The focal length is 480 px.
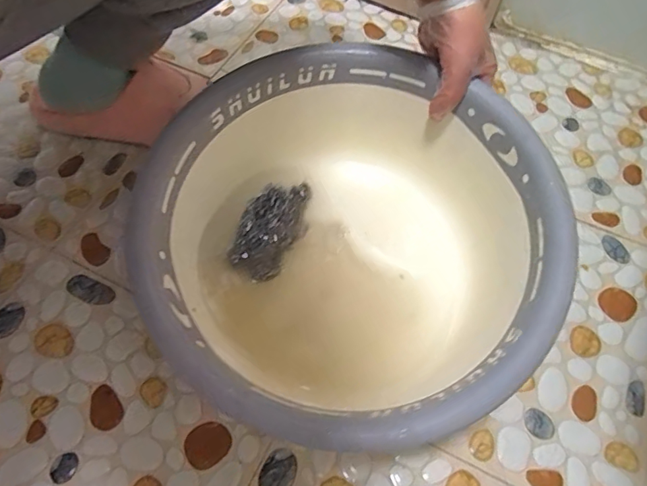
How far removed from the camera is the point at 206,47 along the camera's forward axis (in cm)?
67.1

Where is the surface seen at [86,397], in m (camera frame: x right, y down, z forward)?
(-0.213, 0.138, 0.427)

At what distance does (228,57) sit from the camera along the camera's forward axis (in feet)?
2.19

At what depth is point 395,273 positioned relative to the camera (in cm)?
47.6

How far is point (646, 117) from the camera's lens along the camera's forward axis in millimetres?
615

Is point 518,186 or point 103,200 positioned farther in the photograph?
point 103,200

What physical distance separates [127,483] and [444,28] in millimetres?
462

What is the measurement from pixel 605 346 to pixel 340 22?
1.791ft

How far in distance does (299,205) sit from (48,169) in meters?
0.30

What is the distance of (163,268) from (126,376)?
128 millimetres

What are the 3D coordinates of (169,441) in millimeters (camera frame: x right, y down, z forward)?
(-133, 171, 411)

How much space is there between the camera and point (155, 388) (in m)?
0.43

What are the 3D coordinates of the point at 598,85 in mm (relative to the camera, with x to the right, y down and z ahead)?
(372, -212, 643)

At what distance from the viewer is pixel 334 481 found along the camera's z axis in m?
0.40

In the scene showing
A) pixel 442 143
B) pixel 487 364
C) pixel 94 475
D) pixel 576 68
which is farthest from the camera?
pixel 576 68

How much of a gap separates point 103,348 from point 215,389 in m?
0.18

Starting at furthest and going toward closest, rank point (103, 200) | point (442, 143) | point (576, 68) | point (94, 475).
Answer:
point (576, 68) → point (103, 200) → point (442, 143) → point (94, 475)

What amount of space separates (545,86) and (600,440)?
17.53 inches

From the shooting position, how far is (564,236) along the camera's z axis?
1.222 ft

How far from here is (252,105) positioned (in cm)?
46.0

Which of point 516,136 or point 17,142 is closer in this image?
point 516,136

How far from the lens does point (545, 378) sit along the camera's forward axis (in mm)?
447

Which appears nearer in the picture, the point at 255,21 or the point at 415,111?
the point at 415,111
